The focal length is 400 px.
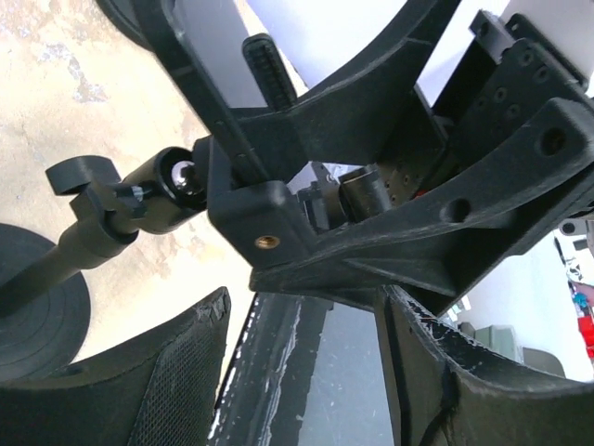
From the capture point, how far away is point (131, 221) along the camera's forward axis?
0.519ft

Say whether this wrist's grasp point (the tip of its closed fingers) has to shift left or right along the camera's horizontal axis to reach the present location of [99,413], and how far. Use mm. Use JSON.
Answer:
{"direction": "left", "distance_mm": 36}

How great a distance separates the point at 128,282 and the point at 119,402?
0.294 meters

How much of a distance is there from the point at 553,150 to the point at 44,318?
30.2 centimetres

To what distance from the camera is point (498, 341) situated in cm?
217.2

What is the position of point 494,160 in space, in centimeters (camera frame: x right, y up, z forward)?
(6.1, 1.9, 11.8)

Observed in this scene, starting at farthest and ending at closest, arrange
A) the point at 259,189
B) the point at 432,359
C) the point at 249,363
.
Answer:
1. the point at 249,363
2. the point at 259,189
3. the point at 432,359

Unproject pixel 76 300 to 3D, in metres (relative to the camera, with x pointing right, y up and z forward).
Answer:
(-0.156, -0.055, 0.296)

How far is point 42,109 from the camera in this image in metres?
0.329

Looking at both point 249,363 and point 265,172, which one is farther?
point 249,363

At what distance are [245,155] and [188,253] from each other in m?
0.306

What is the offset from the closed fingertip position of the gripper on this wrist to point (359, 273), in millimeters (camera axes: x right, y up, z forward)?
(19, 7, 3)

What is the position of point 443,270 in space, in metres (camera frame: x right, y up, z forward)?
(0.058, -0.019, 0.153)

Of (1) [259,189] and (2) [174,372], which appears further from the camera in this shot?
(1) [259,189]

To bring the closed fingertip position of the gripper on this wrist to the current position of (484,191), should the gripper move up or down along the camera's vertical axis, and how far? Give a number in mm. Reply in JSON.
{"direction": "up", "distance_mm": 36}

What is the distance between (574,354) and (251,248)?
2830 mm

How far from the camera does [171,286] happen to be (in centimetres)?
37.2

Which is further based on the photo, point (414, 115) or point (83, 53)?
point (83, 53)

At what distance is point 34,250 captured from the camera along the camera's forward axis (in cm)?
28.8

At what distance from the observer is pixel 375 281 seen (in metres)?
0.155

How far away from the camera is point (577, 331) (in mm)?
2324

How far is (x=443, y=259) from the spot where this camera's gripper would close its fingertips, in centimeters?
5.4

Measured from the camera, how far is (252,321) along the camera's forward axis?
0.433m

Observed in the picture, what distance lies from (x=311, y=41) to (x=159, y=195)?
631 millimetres

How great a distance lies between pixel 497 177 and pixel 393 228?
1.40 inches

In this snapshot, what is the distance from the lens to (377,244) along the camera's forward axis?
0.134m

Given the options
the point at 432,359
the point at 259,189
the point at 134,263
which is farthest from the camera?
the point at 134,263
